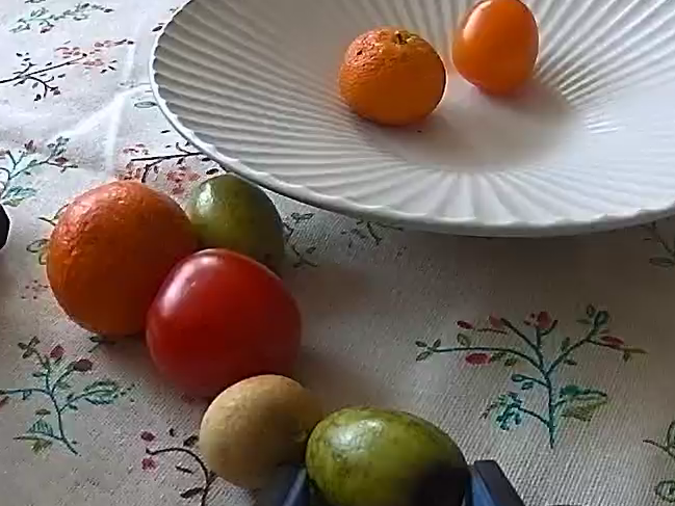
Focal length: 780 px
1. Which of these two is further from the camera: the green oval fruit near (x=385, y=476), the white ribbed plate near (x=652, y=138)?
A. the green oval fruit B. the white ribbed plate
B. the white ribbed plate
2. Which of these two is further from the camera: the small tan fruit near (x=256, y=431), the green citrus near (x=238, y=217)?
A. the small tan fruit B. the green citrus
B. the green citrus
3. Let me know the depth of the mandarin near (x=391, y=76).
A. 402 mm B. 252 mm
B. 252 mm
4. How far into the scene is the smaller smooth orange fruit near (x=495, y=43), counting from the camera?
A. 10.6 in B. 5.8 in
A. 10.6 in
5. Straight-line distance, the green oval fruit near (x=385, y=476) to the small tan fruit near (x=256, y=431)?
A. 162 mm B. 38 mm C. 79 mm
B. 38 mm
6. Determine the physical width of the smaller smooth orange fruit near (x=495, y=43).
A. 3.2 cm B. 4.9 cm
A. 3.2 cm
